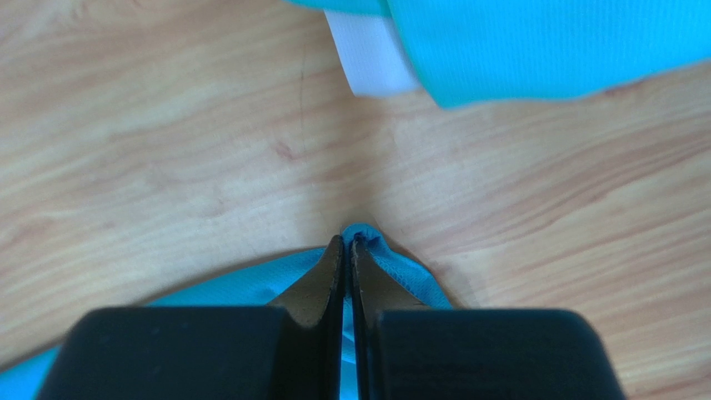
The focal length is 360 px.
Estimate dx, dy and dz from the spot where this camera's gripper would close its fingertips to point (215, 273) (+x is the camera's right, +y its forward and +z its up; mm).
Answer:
(-60, 9, -16)

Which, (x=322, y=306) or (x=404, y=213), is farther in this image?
(x=404, y=213)

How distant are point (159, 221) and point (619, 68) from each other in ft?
0.534

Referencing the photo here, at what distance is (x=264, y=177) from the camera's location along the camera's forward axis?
143mm

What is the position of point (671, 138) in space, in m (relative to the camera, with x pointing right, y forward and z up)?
(0.125, 0.138, 0.023)

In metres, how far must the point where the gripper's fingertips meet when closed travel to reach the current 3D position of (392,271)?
0.023

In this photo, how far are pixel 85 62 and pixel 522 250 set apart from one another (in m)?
0.186

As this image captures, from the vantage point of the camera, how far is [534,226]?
0.151 meters

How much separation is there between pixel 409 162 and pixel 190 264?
4.11 inches

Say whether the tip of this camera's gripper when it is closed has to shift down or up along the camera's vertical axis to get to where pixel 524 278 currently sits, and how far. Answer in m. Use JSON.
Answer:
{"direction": "down", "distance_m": 0.018}

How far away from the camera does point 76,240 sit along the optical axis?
152 mm

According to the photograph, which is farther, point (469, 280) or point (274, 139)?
point (469, 280)

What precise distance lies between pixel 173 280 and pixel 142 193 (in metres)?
0.042

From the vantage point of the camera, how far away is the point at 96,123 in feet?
0.441

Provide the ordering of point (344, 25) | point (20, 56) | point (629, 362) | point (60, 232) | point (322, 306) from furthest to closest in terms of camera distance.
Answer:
point (629, 362) > point (60, 232) > point (20, 56) > point (344, 25) > point (322, 306)

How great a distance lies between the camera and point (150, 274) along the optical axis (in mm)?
158

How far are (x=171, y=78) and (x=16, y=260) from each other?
4.37 inches

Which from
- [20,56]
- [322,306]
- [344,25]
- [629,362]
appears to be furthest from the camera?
[629,362]

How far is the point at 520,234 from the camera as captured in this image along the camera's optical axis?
0.152 metres

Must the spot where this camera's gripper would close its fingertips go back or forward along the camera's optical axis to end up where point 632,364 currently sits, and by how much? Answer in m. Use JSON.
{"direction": "forward", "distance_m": 0.028}

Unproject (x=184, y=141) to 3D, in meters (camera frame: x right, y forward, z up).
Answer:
(-0.064, 0.137, 0.022)

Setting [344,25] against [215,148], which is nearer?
[344,25]

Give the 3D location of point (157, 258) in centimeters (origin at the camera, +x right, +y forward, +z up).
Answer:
(-8.4, 15.5, -2.6)

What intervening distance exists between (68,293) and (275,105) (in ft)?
0.430

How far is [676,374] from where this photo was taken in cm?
18.0

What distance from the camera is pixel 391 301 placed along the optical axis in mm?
81

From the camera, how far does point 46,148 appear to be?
0.138 meters
